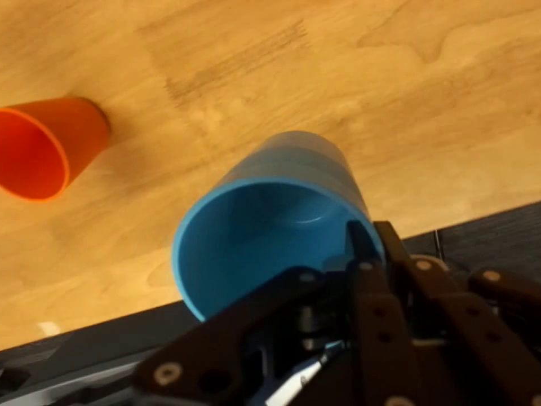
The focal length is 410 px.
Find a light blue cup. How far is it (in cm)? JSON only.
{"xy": [263, 226], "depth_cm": 21.9}
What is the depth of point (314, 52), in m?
0.333
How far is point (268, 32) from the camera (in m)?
0.331
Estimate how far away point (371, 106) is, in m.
0.349
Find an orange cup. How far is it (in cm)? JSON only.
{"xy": [27, 161], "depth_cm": 36.4}
